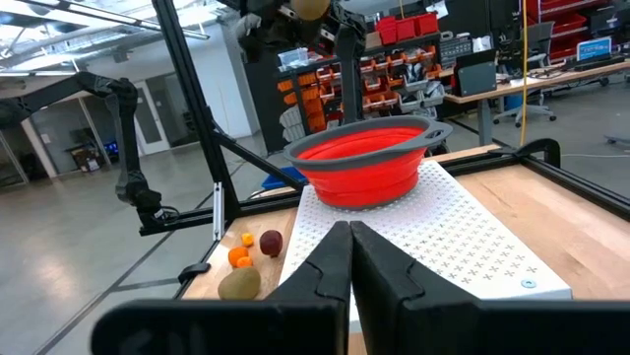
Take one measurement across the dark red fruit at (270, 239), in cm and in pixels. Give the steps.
Actual span ~ 4.9 cm
Endpoints: (270, 230), (270, 255)
Span in the image = 255 - 230 = 25 px
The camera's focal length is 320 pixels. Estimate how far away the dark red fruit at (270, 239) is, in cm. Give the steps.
Distance from the camera = focal length * actual span / span in the image = 320 * 4.9 / 25 = 62.7 cm
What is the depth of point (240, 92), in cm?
579.6
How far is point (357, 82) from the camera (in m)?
0.77
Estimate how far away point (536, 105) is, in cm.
464.7
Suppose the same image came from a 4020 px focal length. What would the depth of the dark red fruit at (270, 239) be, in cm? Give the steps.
Distance from the camera = focal length * actual span / span in the image = 4020 * 4.9 / 25 = 787.9 cm
